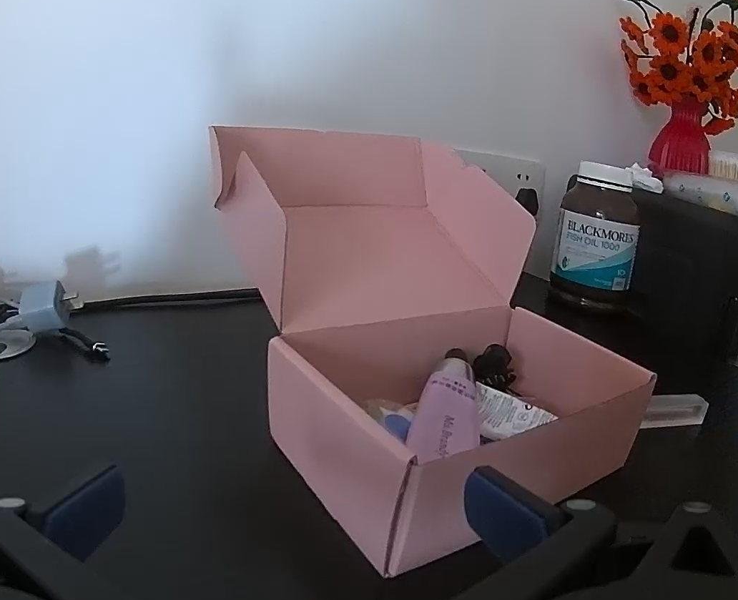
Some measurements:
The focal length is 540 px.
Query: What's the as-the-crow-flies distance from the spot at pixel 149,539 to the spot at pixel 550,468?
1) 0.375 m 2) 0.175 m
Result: 2)
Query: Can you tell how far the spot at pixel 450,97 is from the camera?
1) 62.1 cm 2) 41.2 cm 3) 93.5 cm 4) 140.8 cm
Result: 1)
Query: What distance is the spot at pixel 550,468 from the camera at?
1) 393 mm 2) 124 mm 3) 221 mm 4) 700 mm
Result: 3)
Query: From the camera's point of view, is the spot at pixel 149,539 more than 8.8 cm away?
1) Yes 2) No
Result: 1)
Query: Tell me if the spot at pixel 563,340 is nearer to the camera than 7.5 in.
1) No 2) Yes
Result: 1)
